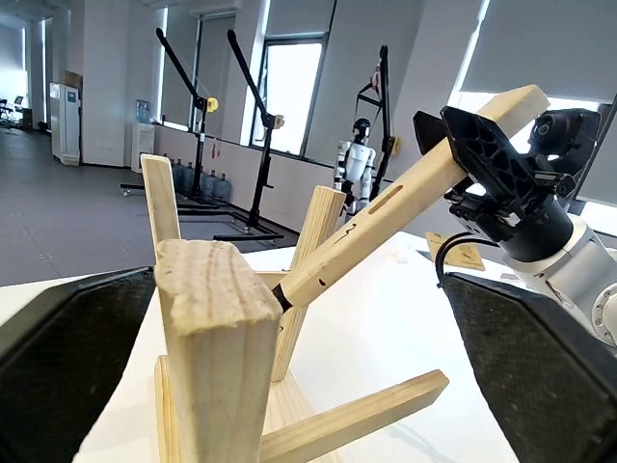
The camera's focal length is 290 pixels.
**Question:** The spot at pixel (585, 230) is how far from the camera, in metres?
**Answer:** 0.21 metres

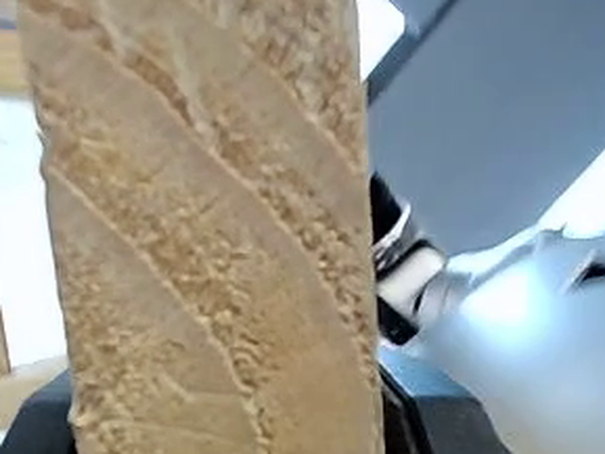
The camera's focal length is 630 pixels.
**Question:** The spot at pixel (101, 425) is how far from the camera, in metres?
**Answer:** 0.06 metres

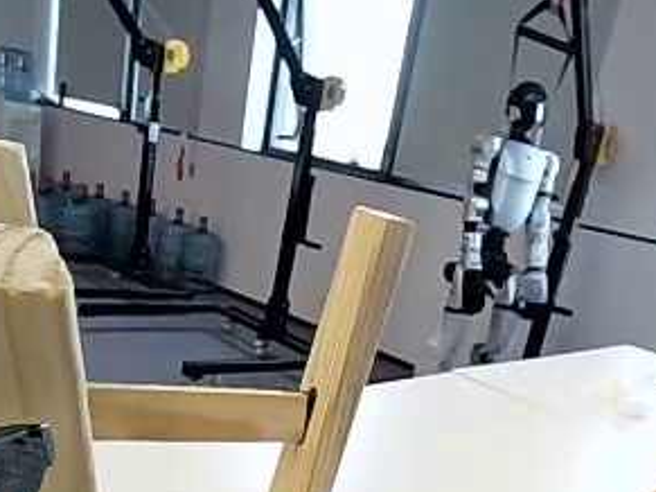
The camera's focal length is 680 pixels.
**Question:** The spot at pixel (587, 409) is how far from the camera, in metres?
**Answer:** 0.85 metres

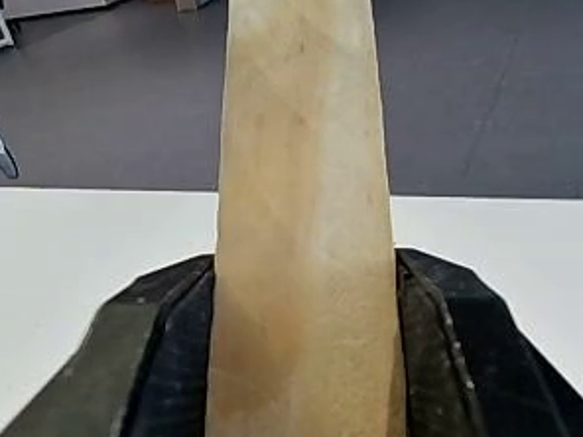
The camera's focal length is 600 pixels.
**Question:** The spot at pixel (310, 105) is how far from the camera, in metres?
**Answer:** 0.10 metres

